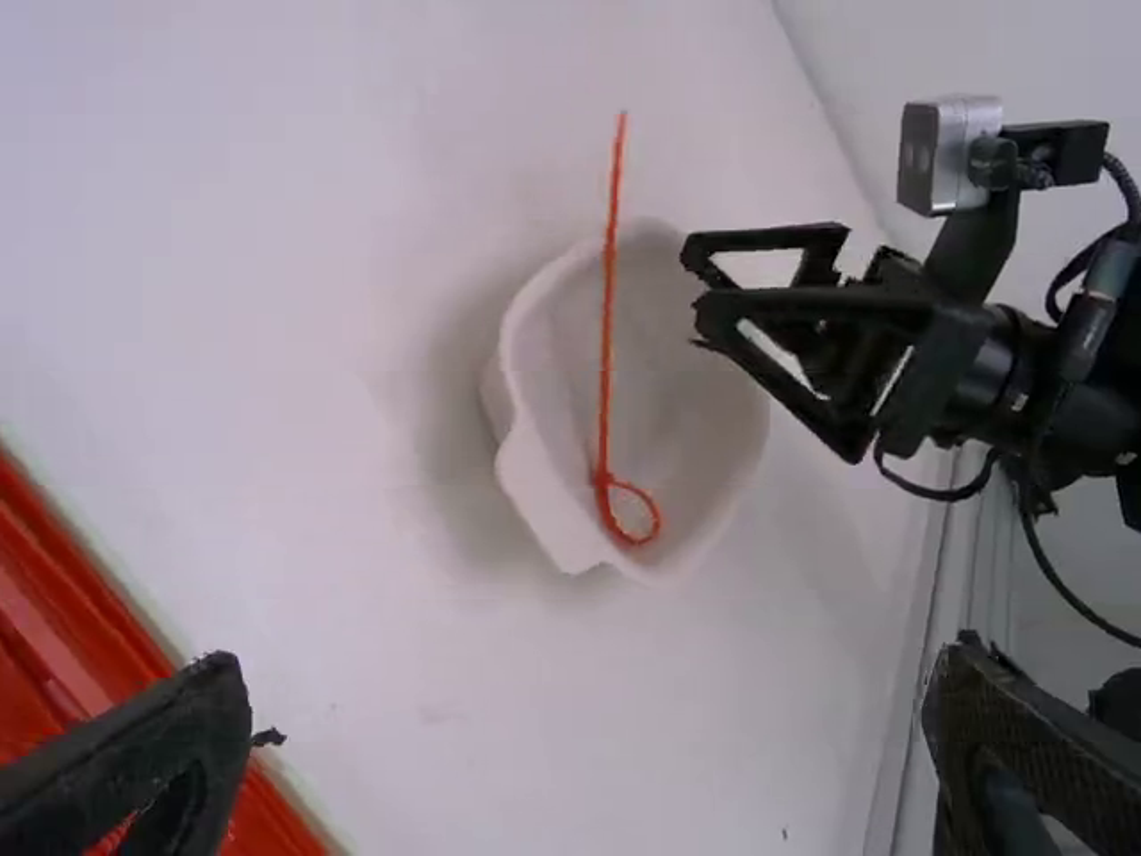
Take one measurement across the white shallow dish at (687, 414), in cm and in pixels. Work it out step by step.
Physical size: about 14.5 cm
Edges: (544, 270), (697, 564)
Size in pixels = sqrt((697 - 544)^2 + (564 - 270)^2) = 331 px
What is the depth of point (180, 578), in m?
0.199
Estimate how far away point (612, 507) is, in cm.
34.0
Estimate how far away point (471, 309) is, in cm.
31.4
